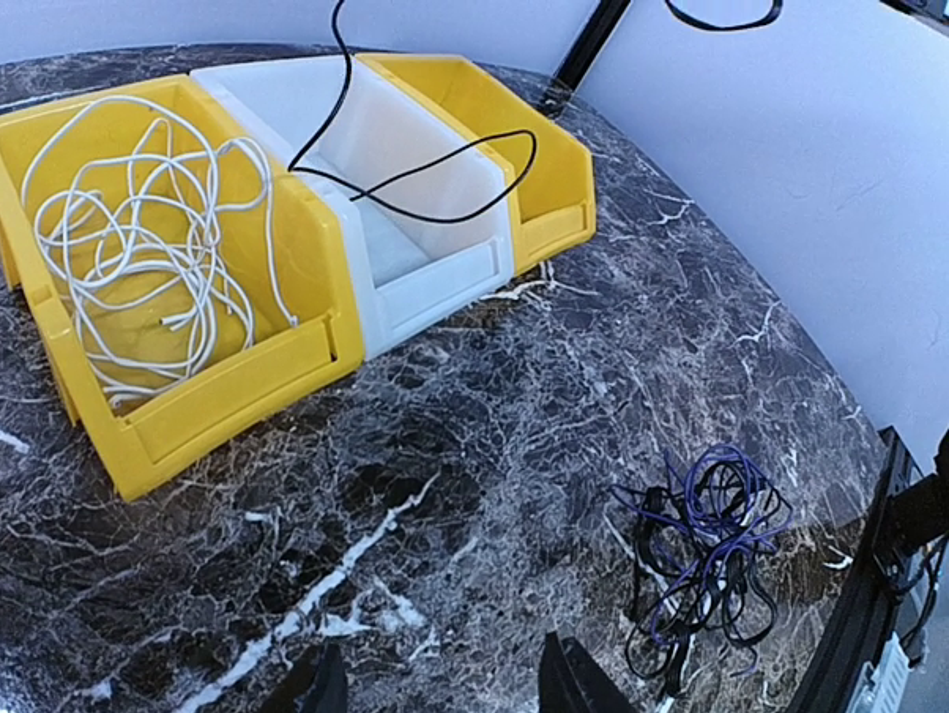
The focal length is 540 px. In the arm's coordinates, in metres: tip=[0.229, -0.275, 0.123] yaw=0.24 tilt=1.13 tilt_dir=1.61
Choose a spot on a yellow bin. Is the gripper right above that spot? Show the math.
Yellow bin: at (145, 442)
Where the gripper would land: (324, 702)
Error right in the picture ≈ -0.079 m
Error up in the picture ≈ 0.073 m
Picture right, in the arm's axes = (cos(yaw), sin(yaw)) = (cos(0.24), sin(0.24)) = (0.971, 0.238)
Picture up, in the arm's axes = (-sin(yaw), cos(yaw)) = (-0.238, 0.971)
Move = error right × picture right + error up × picture up = -0.079 × (0.971, 0.238) + 0.073 × (-0.238, 0.971) = (-0.094, 0.052) m
New position = tip + move = (0.229, -0.275) + (-0.094, 0.052) = (0.135, -0.223) m
Length of the move = √((-0.094)² + 0.052²) = 0.107 m
Lined up (within 0.02 m)? 0.107 ≥ 0.02, so no
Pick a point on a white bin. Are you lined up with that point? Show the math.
White bin: at (289, 98)
Where the gripper would land: (324, 702)
Error right in the picture ≈ -0.077 m
Error up in the picture ≈ 0.307 m
Picture right, in the arm's axes = (cos(yaw), sin(yaw)) = (cos(0.24), sin(0.24)) = (0.971, 0.238)
Picture up, in the arm's axes = (-sin(yaw), cos(yaw)) = (-0.238, 0.971)
Move = error right × picture right + error up × picture up = -0.077 × (0.971, 0.238) + 0.307 × (-0.238, 0.971) = (-0.148, 0.280) m
New position = tip + move = (0.229, -0.275) + (-0.148, 0.280) = (0.081, 0.005) m
Length of the move = √((-0.148)² + 0.280²) = 0.317 m
Lined up (within 0.02 m)? 0.317 ≥ 0.02, so no
